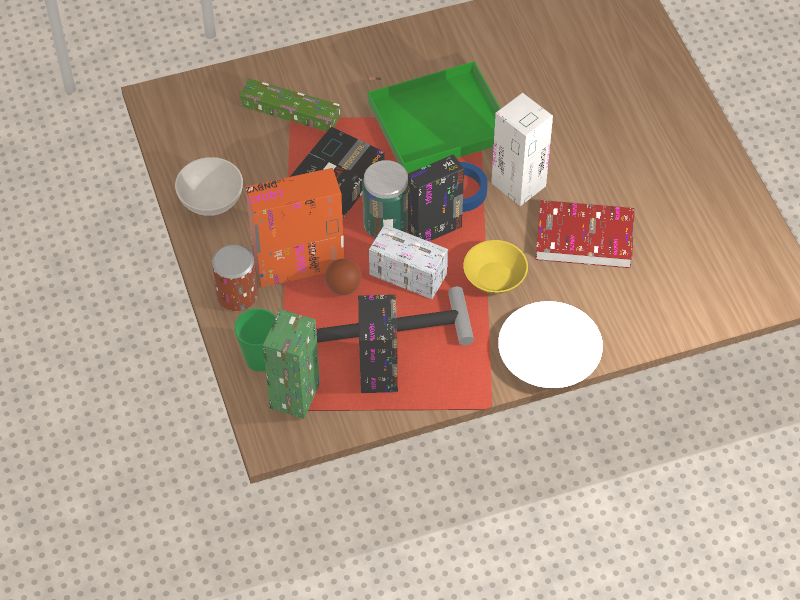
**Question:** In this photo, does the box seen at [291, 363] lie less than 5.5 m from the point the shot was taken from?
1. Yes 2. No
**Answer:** 1

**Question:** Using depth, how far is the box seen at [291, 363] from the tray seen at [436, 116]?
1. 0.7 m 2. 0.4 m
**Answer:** 1

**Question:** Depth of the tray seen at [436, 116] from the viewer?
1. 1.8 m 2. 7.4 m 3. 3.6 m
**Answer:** 3

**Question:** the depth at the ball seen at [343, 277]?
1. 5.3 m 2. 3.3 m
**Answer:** 2

